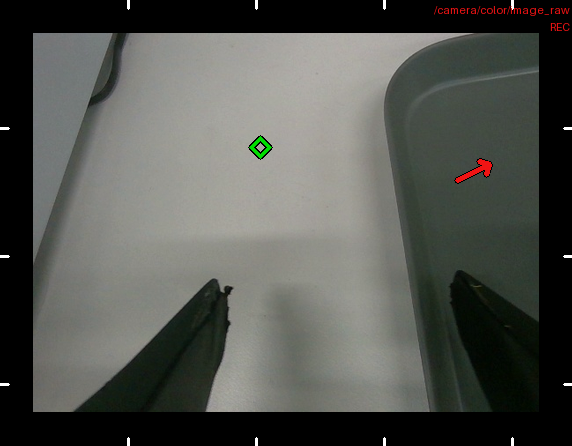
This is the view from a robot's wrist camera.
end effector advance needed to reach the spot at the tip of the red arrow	4 cm
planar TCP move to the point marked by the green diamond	Left by 3 cm; up by 1 cm
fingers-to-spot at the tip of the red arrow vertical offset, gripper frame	Up by 2 cm
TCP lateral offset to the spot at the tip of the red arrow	Right by 6 cm
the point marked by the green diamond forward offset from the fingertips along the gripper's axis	8 cm
